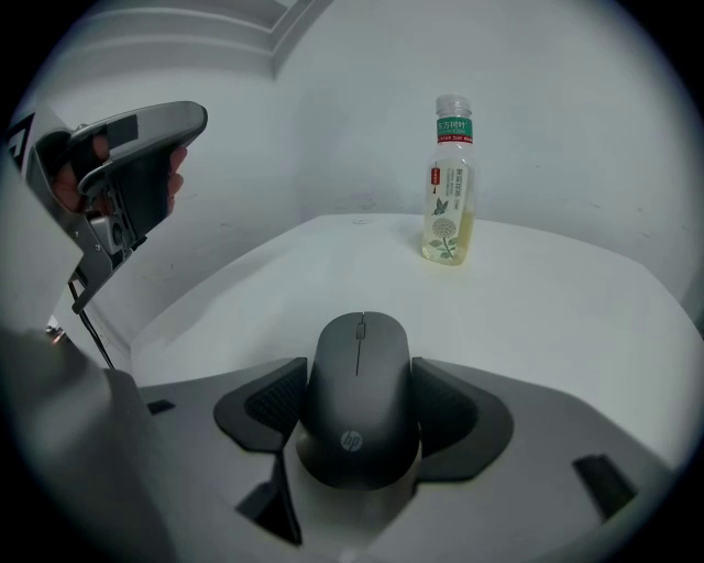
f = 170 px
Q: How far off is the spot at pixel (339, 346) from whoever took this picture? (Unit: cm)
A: Approx. 9.1 centimetres.
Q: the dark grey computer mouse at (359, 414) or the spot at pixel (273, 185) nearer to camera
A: The dark grey computer mouse at (359, 414).
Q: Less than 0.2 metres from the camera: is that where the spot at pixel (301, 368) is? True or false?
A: True.
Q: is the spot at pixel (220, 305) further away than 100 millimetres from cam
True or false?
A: True.
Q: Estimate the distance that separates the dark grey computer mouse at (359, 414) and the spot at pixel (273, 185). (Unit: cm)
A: Approx. 82.2 centimetres.
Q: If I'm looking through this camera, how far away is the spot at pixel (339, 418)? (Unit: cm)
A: Approx. 6.2 centimetres.
